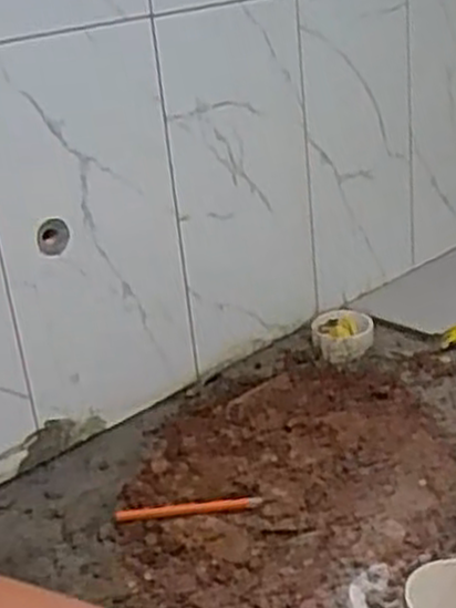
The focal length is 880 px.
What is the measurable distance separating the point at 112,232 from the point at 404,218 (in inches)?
23.04

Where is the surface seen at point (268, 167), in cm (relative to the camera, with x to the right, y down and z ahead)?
(5.7, -19.3, 124.0)

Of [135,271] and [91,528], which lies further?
[135,271]

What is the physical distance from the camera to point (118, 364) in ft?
3.809

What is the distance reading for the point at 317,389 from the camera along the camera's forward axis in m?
1.221

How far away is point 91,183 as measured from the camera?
3.529 ft

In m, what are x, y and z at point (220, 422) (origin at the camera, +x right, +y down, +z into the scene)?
(-0.009, 0.155, 1.161)

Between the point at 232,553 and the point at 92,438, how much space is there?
29.4 centimetres

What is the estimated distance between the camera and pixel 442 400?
45.50 inches

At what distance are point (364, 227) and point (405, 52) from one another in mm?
288

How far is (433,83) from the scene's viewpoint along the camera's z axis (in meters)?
1.461

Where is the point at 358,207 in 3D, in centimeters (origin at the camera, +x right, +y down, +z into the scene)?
(21.1, -15.6, 141.6)

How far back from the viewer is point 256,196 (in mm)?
1248

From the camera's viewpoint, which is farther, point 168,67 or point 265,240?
point 265,240

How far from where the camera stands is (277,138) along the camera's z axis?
1228 millimetres

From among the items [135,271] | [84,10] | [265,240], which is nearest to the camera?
[84,10]

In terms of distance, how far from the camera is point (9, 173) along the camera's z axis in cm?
101.4

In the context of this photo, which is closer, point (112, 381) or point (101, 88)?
point (101, 88)

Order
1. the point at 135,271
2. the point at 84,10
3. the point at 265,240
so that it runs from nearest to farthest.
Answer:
the point at 84,10 → the point at 135,271 → the point at 265,240

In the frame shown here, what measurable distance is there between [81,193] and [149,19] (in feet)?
0.728

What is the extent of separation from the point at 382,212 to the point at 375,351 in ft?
0.925

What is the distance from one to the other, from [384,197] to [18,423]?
710 millimetres

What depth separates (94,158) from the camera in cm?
106.7
